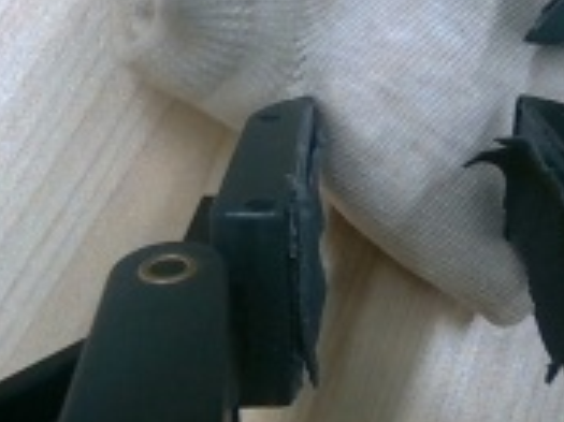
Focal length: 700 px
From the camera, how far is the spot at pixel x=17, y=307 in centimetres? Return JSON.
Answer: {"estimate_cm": 11.8}
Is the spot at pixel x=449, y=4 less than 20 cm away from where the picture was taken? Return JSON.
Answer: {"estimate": true}
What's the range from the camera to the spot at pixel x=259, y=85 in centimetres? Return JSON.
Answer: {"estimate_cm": 9.3}
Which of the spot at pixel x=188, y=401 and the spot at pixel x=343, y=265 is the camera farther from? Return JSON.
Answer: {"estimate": "spot at pixel x=343, y=265"}
